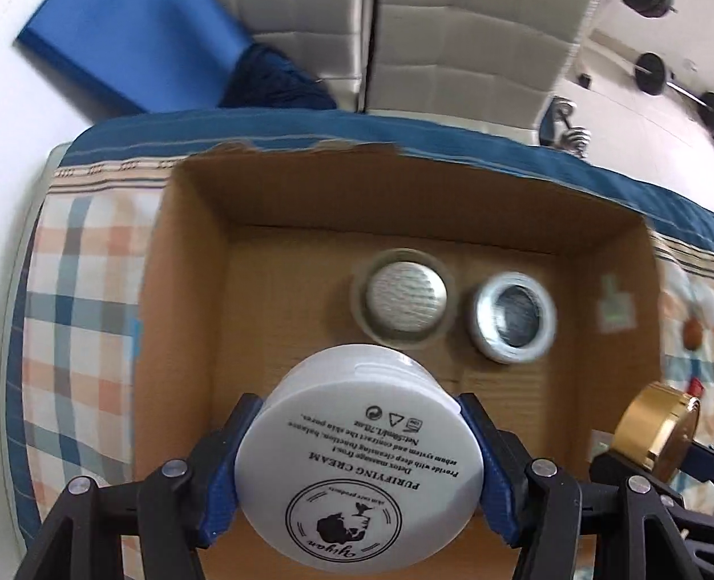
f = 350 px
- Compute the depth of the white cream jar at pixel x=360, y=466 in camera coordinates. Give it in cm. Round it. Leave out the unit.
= 8
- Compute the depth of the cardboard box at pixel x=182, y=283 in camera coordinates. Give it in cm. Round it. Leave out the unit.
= 21
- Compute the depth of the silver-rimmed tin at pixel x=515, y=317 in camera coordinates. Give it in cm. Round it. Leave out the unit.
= 25
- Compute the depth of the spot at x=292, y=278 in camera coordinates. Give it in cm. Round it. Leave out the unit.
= 28
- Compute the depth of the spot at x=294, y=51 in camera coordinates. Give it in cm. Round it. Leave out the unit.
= 64
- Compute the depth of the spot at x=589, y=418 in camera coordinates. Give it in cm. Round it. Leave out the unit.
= 24
